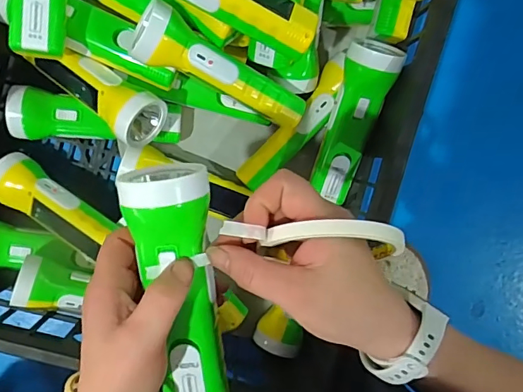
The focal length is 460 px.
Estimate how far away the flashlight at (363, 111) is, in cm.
46.3
